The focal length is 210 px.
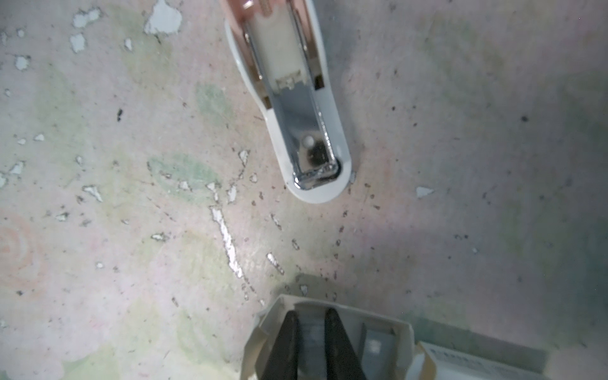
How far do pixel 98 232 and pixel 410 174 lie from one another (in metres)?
0.15

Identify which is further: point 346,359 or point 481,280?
point 481,280

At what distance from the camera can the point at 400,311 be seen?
0.09 meters

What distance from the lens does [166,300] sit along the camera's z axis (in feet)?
0.34

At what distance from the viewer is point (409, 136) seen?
87 millimetres

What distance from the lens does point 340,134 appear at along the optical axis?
8.3cm

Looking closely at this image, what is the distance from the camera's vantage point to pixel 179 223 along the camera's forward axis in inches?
3.90

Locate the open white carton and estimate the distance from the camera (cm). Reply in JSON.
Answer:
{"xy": [345, 310], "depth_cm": 9.4}

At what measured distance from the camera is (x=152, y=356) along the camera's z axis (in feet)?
0.35

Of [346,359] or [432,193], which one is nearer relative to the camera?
[346,359]

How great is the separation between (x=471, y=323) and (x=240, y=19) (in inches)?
5.48

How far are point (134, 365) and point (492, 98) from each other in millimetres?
199

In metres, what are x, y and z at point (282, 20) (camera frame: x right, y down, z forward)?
(-0.008, -0.054, 0.069)

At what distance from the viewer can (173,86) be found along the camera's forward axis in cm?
9.3

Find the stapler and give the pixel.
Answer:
(296,115)

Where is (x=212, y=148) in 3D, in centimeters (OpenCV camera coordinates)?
(-4.3, -2.1, 9.4)

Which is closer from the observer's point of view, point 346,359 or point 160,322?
point 346,359

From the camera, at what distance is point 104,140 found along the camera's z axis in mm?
98
